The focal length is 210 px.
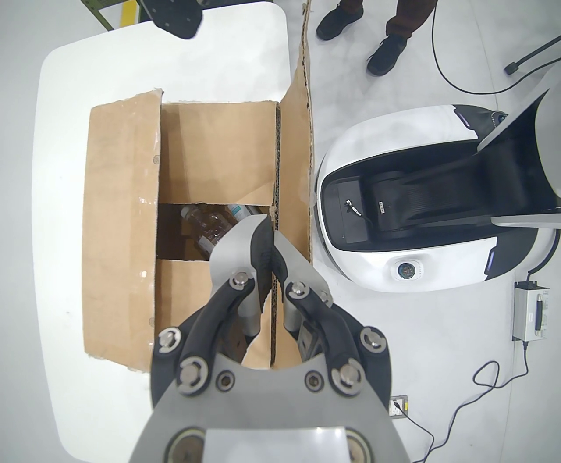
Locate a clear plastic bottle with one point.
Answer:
[205,225]

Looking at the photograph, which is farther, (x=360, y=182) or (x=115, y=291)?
(x=360, y=182)

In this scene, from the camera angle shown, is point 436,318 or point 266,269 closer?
point 266,269

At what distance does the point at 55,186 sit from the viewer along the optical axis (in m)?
0.42

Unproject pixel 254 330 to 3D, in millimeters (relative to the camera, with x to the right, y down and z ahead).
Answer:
(-8, 46, 98)

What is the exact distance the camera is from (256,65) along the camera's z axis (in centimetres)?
40.0

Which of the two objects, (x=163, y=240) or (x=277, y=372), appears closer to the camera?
(x=277, y=372)

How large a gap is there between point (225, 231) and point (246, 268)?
10.59 inches

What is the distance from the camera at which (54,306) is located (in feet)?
1.37

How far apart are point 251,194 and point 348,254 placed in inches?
19.83

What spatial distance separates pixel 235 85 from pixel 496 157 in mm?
623

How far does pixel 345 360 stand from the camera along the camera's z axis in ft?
0.20

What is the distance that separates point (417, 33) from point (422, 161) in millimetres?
901

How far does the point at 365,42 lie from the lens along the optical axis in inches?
39.18

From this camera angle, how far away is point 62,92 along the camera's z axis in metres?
0.43

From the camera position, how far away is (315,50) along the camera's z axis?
1.02m

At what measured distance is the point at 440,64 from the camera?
964 mm

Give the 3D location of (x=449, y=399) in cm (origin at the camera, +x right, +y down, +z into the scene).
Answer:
(81.1, 76.1, 87.2)
